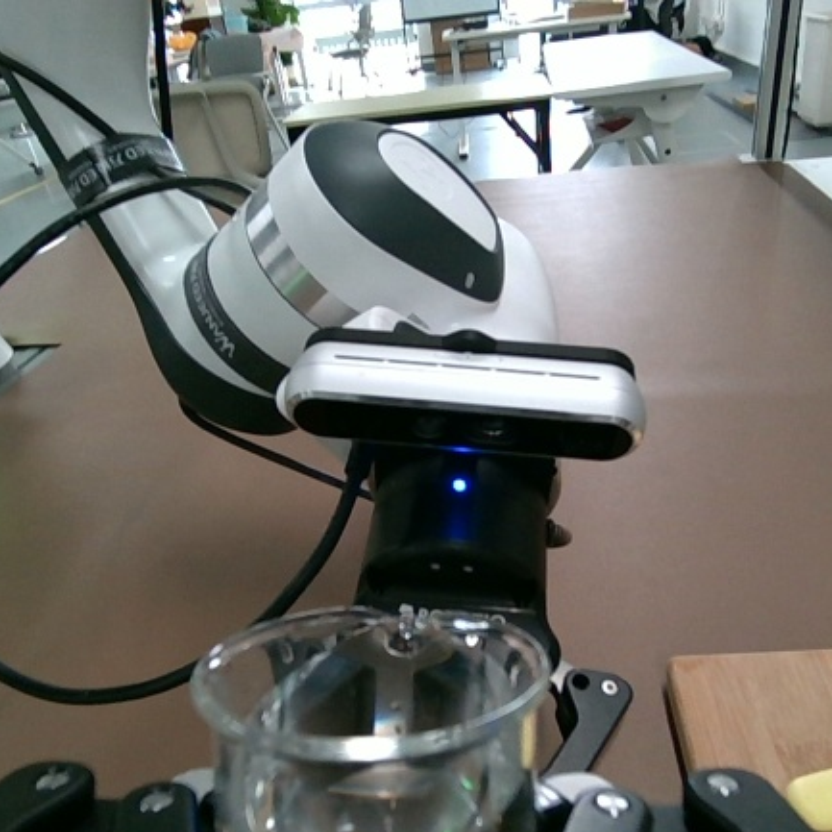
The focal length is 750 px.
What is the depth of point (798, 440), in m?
0.529
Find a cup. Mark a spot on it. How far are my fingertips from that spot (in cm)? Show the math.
Where the fingertips would meet: at (407, 735), depth ≈ 16.4 cm
Cup: at (437, 798), depth ≈ 9.6 cm
Ahead = object depth − fingertip depth = 9.6 − 16.4 = -6.8 cm
Right of the fingertips ≈ 0.8 cm
Down from the fingertips ≈ -1.7 cm
Straight-line distance = √(ahead² + right² + down²) = √((-6.8)² + 0.8² + (-1.7)²) = 7.1 cm
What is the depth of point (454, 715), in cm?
12.1
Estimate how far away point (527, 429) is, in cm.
24.5
